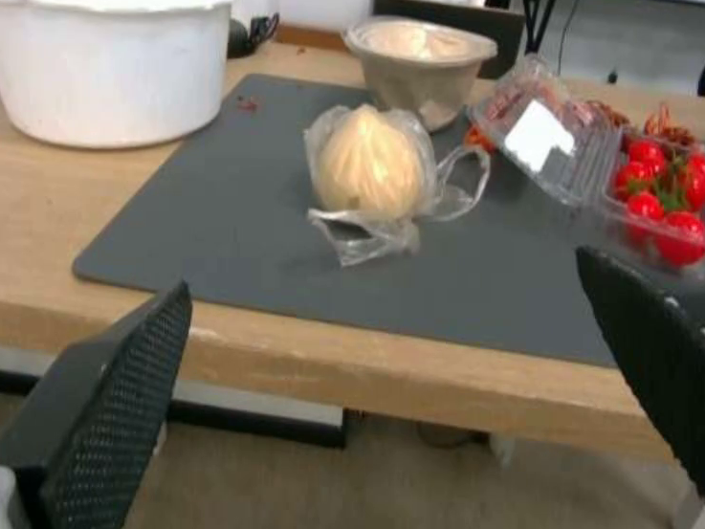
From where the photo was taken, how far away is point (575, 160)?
40.0cm

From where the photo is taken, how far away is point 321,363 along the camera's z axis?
0.731 feet

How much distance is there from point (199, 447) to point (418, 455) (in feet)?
1.72

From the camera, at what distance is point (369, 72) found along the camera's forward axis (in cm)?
43.9

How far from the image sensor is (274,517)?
983 mm

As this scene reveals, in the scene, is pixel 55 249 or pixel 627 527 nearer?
pixel 55 249

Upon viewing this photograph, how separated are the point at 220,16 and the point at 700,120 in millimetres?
684

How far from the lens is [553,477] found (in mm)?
1171

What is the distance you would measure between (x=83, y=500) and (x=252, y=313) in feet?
0.55

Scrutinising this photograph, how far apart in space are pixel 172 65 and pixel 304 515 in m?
0.82

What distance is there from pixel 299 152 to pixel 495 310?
0.697 ft

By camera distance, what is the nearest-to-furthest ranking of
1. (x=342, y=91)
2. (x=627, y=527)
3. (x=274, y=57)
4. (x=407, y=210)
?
(x=407, y=210)
(x=342, y=91)
(x=274, y=57)
(x=627, y=527)

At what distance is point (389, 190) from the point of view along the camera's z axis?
0.981 feet

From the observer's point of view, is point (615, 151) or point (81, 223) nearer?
point (81, 223)

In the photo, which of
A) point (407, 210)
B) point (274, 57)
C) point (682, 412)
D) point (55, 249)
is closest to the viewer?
point (682, 412)

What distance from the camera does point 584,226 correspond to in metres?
0.36

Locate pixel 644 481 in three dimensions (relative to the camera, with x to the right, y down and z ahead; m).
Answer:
(0.741, 0.414, 1.206)

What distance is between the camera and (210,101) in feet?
1.36

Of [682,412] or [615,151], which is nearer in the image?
[682,412]

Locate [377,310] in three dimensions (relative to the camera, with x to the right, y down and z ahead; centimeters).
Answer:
(1.3, 1.9, 25.5)

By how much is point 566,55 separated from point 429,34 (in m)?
2.46

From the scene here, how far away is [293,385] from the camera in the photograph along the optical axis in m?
0.23

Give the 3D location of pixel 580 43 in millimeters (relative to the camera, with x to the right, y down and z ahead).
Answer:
(1283, -935, 2599)
